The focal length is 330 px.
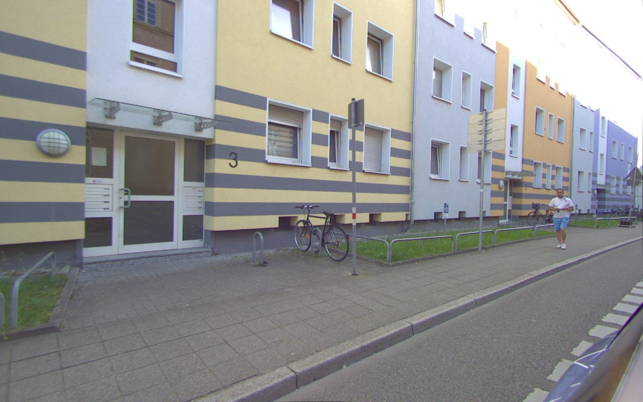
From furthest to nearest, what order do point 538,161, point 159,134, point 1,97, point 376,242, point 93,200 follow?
1. point 538,161
2. point 376,242
3. point 159,134
4. point 93,200
5. point 1,97

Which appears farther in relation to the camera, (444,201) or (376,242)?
(444,201)

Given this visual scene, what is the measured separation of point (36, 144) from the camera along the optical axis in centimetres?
477

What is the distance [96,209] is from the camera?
5632mm

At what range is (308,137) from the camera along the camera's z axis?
26.8 ft

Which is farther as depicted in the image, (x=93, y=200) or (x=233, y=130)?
(x=233, y=130)

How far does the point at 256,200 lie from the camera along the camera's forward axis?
23.5 ft

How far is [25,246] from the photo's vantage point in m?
4.84

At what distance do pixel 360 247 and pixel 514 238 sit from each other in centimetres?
580

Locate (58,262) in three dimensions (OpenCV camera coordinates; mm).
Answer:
(-3955, 961, 5073)

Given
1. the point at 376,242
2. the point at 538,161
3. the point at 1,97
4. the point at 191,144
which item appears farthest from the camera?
the point at 538,161

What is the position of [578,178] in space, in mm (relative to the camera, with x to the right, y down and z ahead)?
(16913, -1197, 21546)

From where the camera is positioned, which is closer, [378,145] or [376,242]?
[376,242]

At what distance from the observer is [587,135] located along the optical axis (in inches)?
888

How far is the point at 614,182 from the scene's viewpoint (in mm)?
25771

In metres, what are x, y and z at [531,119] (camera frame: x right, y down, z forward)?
(10.81, -3.76, 16.79)

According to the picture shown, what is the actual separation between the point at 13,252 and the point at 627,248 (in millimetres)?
15135

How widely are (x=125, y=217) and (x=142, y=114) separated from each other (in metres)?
1.76

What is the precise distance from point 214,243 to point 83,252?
85.5 inches

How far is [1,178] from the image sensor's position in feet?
14.8

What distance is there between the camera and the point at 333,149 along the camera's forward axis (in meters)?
9.43

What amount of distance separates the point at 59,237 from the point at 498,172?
15466 millimetres

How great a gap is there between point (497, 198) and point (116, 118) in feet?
48.4
